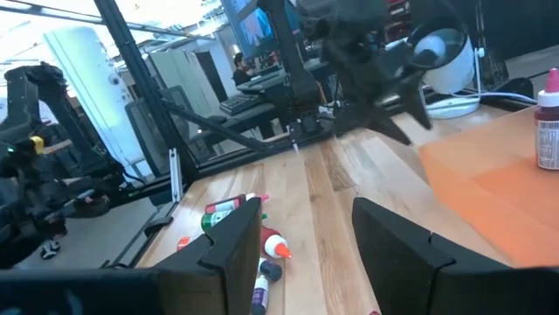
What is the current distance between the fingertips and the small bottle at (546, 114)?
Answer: 15.0 inches.
